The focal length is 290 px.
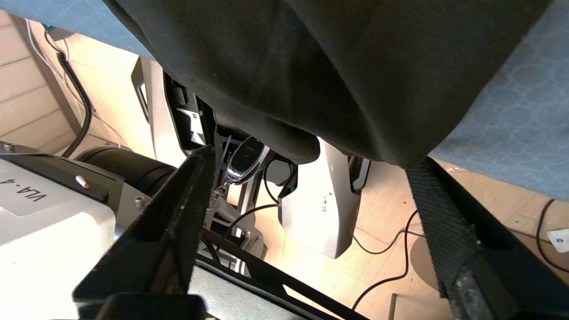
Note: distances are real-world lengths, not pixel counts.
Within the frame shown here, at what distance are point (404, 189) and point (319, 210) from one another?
412 mm

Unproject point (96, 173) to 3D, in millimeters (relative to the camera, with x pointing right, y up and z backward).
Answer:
(-220, -14, -332)

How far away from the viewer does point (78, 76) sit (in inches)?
53.49

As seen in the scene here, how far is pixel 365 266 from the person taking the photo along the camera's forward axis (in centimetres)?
118.4

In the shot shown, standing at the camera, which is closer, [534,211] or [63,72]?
[534,211]

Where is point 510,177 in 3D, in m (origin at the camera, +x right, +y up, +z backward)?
(0.095, -0.007, -0.119)

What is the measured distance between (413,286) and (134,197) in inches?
46.31

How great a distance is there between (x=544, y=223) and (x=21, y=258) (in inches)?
40.40

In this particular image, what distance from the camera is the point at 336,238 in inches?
26.75

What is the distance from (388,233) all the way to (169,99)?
2.812 feet

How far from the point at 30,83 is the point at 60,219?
1377mm

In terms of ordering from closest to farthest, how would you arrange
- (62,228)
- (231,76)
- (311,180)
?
1. (231,76)
2. (62,228)
3. (311,180)

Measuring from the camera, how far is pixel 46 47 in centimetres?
125.5

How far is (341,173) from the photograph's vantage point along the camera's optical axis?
606 mm

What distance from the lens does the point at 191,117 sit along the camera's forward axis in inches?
26.62

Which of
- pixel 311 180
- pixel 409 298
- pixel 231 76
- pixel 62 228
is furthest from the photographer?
pixel 409 298

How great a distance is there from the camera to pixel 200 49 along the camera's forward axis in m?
0.085

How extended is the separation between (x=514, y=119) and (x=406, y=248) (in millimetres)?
1079

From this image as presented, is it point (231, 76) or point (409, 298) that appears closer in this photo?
point (231, 76)

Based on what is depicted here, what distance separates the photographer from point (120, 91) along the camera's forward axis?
1283mm

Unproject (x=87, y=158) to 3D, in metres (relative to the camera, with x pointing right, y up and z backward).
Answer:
(-0.271, 0.003, -0.389)

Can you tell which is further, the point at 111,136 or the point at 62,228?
the point at 111,136

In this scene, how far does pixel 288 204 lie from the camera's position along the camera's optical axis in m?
0.694
